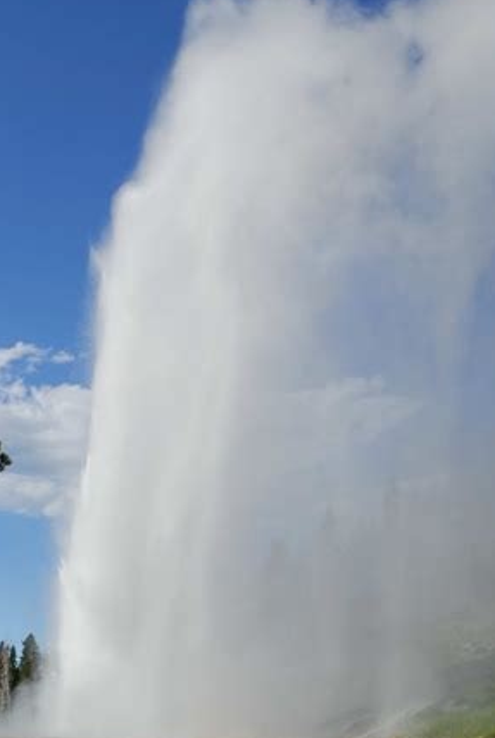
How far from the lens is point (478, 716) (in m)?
46.6

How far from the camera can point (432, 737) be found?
147 feet

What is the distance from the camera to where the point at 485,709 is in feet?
159

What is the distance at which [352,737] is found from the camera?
53.4 m

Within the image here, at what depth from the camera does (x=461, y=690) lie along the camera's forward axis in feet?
181

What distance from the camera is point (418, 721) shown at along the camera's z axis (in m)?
51.0

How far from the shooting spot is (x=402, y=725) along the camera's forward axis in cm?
5134

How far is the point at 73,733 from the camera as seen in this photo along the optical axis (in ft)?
164
